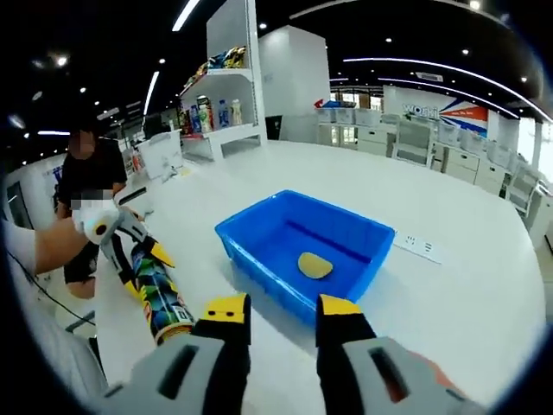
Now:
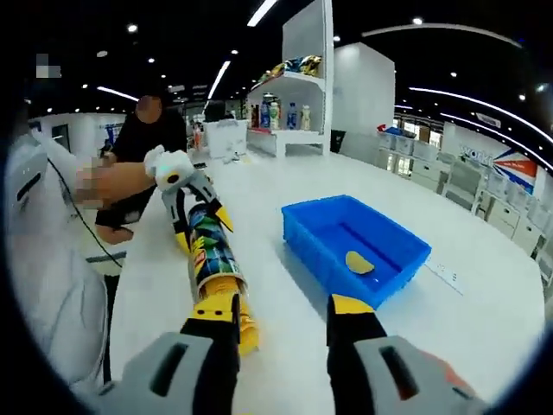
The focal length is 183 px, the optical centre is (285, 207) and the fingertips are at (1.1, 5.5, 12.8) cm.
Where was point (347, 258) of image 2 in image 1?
[301, 262]
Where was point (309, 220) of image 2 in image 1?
[248, 232]
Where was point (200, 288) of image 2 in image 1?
[158, 340]
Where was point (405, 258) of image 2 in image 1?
[369, 248]
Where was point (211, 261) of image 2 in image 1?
[157, 314]
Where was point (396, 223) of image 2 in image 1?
[348, 211]
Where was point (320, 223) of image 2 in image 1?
[262, 231]
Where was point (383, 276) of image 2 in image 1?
[347, 273]
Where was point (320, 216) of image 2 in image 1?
[260, 223]
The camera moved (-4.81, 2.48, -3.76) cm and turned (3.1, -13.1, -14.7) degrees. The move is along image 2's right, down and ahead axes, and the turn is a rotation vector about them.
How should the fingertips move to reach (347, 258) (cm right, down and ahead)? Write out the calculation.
Match in image 1: (301, 262)
Lens distortion: small
With the camera's turn undone = (301, 262) rotated by (-3.1, 13.1, 14.7) degrees = (328, 283)
Shift in y = 283 - 258 = 25 px
Pixels from centre = 283 - 207 = 76 px
Depth = (focal length * move down - pixels from centre * move ahead) / shift = (183 * 2.48 - 76 * (-3.76)) / 25 = (453.84 - (-285.76)) / 25 = 739.6 / 25 = 29.6 cm
Right of the camera ≈ 10.8 cm
Down from the camera ≈ 8.7 cm
Offset = (right, down, depth) - fingertips = (10.8, 8.7, 29.6) - (1.1, 5.5, 12.8) = (9.7, 3.2, 16.8) cm
Would the fingertips close on that exact spot? no
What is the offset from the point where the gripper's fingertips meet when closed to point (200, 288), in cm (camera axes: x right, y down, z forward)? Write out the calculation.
Match in image 1: (158, 340)
Lens distortion: too large to triangulate
Depth ≈ 19.1 cm
Right of the camera ≈ -10.4 cm
Down from the camera ≈ 9.9 cm
Offset = (right, down, depth) - fingertips = (-10.4, 9.9, 19.1) - (1.1, 5.5, 12.8) = (-11.5, 4.4, 6.3) cm
Would the fingertips close on that exact spot? no
